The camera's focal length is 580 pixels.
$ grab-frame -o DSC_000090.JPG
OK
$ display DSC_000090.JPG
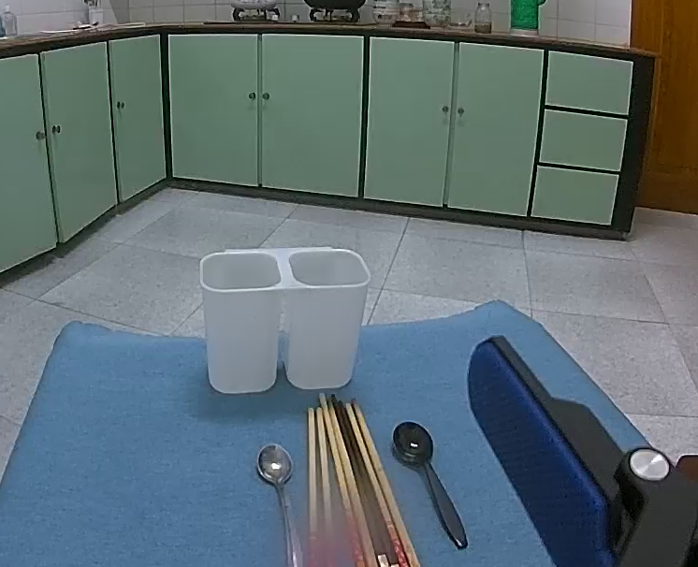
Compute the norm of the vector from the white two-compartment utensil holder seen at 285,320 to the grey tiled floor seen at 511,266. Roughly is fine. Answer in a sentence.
That's roughly 5 feet.
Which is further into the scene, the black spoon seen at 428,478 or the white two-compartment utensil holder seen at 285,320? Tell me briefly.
The white two-compartment utensil holder, I'd say.
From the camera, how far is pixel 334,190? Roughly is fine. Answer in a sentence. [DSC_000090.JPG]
I'd estimate 8 feet.
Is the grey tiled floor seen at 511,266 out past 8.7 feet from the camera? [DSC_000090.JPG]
No.
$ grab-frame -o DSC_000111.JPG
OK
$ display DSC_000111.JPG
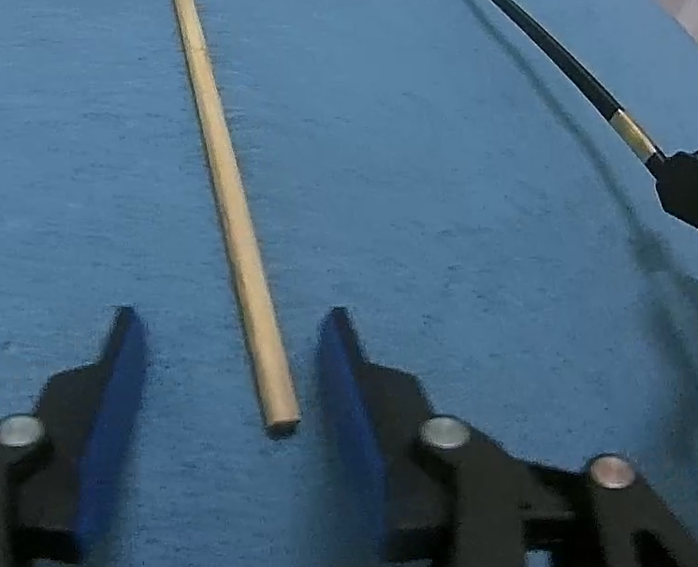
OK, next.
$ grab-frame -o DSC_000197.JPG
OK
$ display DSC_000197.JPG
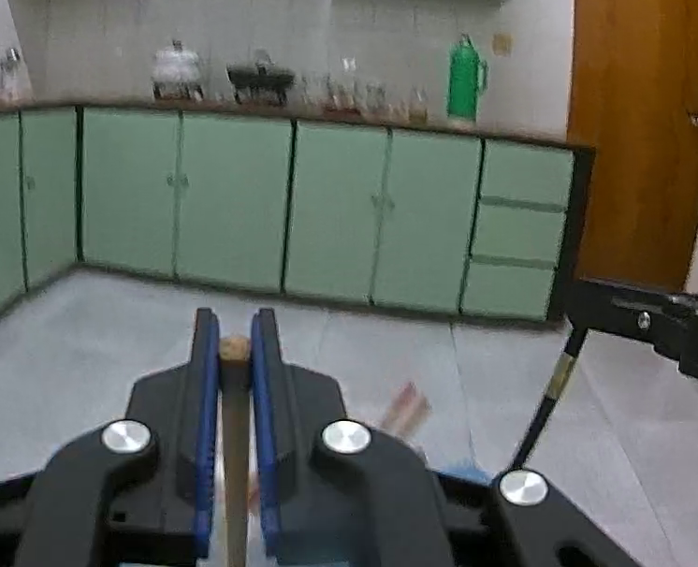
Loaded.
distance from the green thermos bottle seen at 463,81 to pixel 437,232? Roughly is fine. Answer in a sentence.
My estimate is 2 feet.
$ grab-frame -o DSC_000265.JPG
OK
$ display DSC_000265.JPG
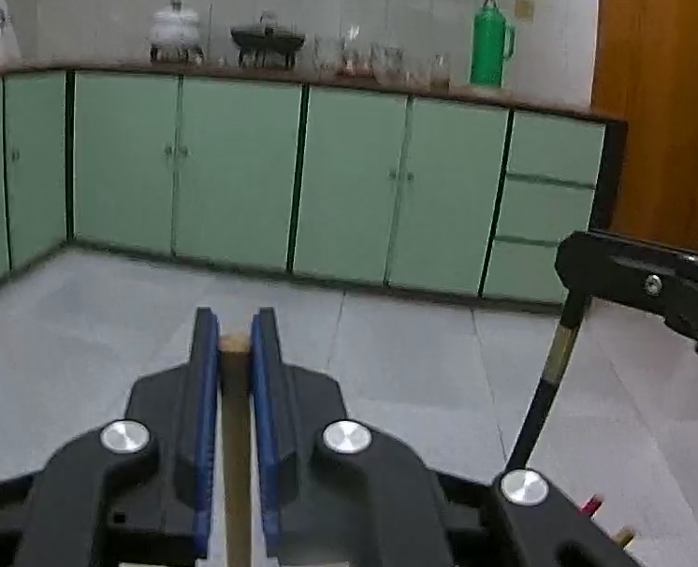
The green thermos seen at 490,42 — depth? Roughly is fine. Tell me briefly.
Estimated at 6 feet.
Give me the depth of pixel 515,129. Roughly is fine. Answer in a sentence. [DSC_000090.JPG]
It's about 7 feet away.
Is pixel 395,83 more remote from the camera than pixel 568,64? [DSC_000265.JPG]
No.
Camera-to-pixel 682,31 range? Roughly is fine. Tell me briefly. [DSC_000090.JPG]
Close to 8 feet.
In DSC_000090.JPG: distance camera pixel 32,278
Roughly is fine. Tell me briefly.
Roughly 6 feet.
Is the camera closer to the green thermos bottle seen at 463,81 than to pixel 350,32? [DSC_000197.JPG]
Yes.
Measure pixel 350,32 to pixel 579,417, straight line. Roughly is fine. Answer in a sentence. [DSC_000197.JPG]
That's roughly 6 feet.
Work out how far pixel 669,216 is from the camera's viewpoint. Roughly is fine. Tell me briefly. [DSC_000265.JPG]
Looks like 8 feet.
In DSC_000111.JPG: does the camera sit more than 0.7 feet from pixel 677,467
No.
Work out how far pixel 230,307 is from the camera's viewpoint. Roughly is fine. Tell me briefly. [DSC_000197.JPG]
Depth: 7 feet.
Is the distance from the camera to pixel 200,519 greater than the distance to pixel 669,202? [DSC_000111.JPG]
No.
